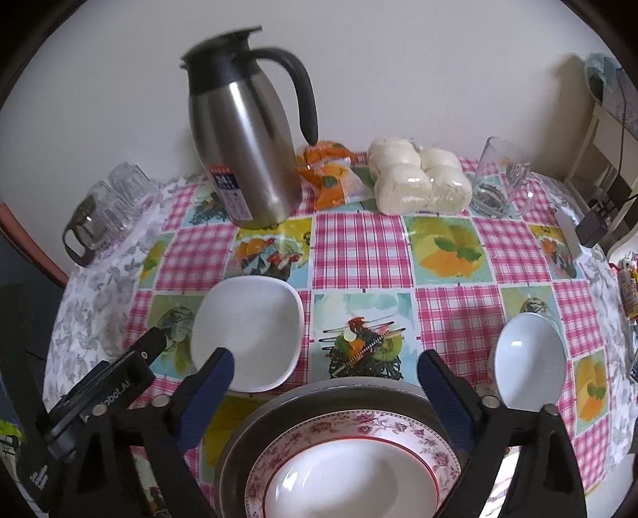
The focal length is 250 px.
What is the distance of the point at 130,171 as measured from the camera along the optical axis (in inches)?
14.17

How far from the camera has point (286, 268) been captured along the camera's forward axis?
31.3 cm

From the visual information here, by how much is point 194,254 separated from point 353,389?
0.302m

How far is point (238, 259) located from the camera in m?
0.325

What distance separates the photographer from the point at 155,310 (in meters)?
0.296

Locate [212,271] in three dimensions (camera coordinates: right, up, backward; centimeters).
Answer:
(-15.6, 1.3, -31.9)

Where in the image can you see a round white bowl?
[530, 359]

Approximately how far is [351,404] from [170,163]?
58.7cm

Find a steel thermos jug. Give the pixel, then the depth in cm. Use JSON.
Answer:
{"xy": [247, 152], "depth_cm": 24.8}

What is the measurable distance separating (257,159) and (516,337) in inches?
14.30

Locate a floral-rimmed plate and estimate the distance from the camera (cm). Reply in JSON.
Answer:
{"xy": [359, 424], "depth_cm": 17.5}

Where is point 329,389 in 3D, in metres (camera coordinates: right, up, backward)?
(0.004, -0.085, -0.180)

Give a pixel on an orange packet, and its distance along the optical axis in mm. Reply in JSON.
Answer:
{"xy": [331, 179], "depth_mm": 327}

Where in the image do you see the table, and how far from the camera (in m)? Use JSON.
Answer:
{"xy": [359, 247], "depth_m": 0.314}

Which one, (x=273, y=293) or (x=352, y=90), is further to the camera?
(x=352, y=90)

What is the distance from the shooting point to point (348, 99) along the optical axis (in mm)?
353

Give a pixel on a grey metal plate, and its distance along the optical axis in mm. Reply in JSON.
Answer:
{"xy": [279, 403], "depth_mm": 177}

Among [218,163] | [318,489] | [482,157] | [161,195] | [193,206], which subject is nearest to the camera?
[318,489]

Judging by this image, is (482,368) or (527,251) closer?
(482,368)

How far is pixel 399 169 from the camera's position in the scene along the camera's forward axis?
285 mm

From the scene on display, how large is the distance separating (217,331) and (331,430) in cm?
15.0

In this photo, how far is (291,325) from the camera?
244mm

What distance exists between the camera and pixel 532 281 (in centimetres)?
26.3
